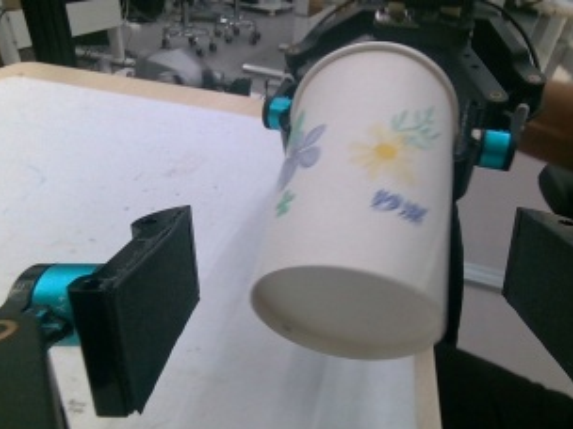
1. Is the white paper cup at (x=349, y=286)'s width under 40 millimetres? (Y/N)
N
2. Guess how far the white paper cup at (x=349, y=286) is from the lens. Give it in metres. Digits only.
0.102
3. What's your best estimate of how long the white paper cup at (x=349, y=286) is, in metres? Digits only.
0.106
